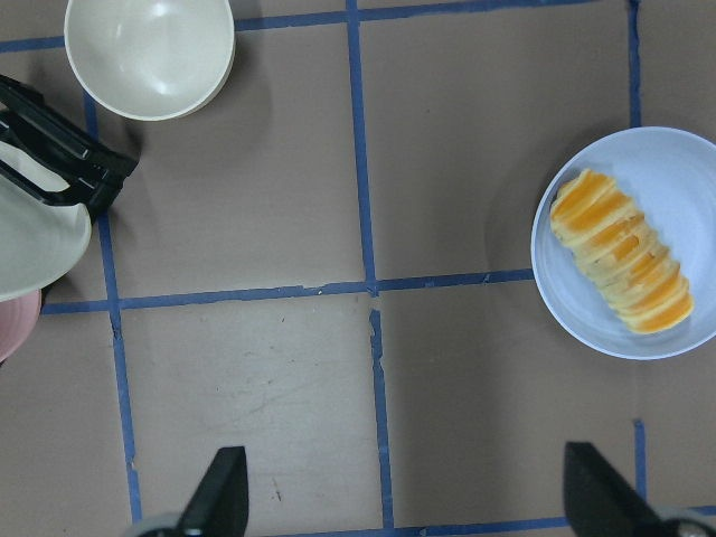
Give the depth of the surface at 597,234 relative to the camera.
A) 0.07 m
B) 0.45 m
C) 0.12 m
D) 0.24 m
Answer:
B)
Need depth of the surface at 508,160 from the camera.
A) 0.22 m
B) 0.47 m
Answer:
B)
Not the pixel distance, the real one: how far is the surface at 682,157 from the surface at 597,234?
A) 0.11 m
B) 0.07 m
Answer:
A)
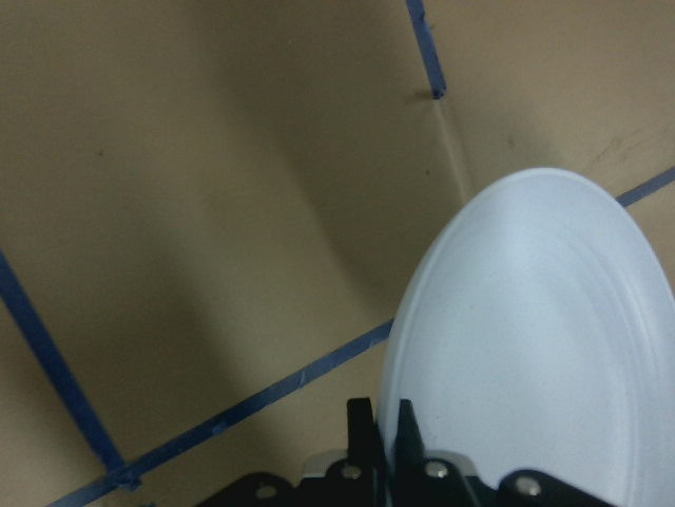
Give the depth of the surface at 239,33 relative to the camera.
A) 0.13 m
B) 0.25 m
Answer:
B)
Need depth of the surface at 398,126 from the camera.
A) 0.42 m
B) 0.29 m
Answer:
B)
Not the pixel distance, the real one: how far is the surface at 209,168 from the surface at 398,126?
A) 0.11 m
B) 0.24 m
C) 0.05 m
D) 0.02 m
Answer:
A)
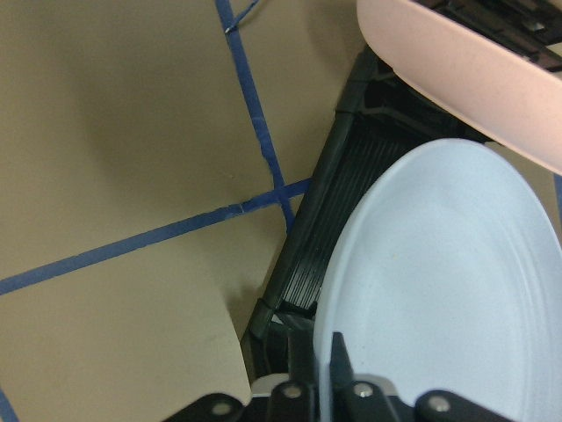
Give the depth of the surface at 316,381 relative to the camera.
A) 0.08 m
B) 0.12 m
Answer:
B)
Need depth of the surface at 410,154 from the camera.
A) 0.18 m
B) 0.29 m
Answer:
A)
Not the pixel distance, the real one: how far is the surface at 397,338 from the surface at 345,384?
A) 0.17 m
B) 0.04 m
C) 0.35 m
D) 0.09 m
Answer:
D)
